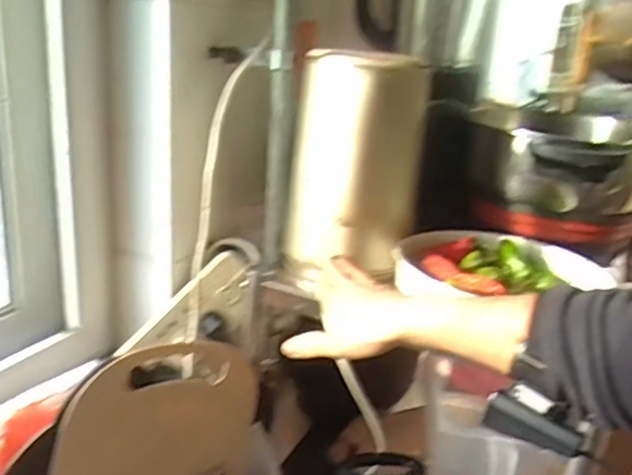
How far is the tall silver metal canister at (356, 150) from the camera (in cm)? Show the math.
Endpoints: (400, 53), (372, 276)
Actual span ~ 23.7 cm
Span in pixels = sqrt((400 - 372)**2 + (276 - 53)**2) = 225 px
Focal length ~ 620 px
Depth = focal length * actual span / span in pixels = 620 * 23.7 / 225 = 65.3 cm
